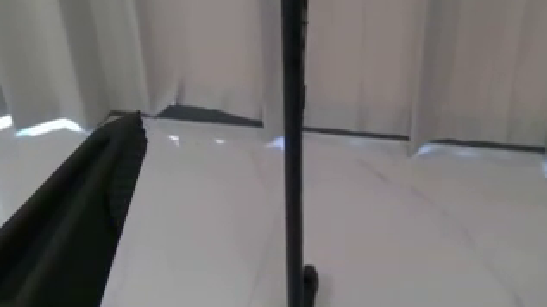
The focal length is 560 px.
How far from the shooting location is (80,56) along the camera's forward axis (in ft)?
5.167

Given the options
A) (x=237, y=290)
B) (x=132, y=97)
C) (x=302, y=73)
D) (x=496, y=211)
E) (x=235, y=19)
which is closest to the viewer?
(x=302, y=73)

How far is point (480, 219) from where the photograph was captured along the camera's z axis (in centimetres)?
128.4

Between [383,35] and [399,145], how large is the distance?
30.7 cm

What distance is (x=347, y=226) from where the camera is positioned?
4.173 feet

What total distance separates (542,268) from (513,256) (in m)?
0.064

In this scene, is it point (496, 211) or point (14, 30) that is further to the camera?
point (14, 30)

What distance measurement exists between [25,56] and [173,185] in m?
0.583

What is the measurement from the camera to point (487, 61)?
4.722 feet

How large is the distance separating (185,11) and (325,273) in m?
0.813

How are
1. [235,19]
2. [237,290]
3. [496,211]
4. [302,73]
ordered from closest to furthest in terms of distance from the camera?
[302,73] < [237,290] < [496,211] < [235,19]

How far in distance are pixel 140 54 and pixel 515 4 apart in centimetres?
100.7

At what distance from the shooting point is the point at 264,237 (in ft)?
4.099

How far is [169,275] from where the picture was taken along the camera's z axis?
1156 mm

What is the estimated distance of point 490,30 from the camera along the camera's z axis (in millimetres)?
1392

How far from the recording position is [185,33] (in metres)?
1.573

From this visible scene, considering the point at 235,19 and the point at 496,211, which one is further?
the point at 235,19

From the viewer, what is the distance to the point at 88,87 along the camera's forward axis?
5.352 ft

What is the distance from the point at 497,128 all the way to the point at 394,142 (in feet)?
0.963

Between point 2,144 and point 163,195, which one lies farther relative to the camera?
point 2,144

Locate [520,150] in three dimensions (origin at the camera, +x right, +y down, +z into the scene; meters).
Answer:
(0.680, -0.006, 1.496)

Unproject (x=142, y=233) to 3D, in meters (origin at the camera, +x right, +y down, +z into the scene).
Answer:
(-0.286, 0.178, 1.268)

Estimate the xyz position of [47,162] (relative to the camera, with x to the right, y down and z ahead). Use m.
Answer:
(-0.578, 0.025, 1.489)
